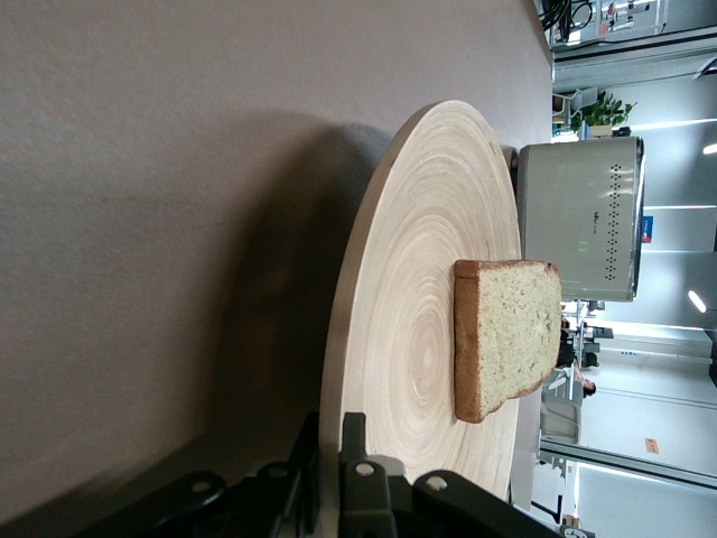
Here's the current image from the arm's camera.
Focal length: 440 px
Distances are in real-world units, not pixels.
Question: Say how far pixel (418,342) is from pixel (552,285).
Answer: 16.0 cm

Question: depth from camera for pixel (363,293)
Answer: 18.7 cm

Question: Please report the distance between the lens and pixel (227,314).
Answer: 15.9 cm

Question: Depth to pixel (280,27), please.
Answer: 17.7 cm

Question: How much farther from the camera is pixel (552,285) than pixel (418,342)?
Answer: 10.0 cm

